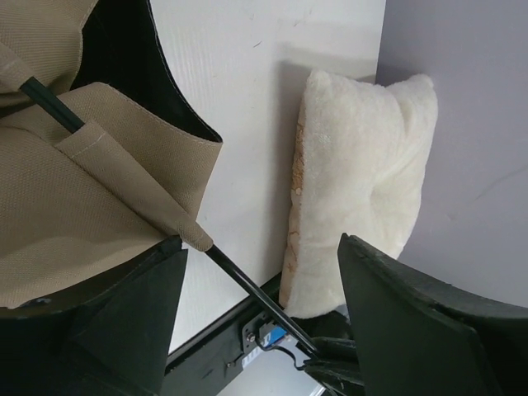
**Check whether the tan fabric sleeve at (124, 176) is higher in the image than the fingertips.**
Yes

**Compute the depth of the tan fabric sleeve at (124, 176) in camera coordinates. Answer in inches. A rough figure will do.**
Roughly 6 inches

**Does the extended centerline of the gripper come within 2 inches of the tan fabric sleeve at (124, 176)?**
No

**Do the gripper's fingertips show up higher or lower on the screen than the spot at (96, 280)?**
Higher

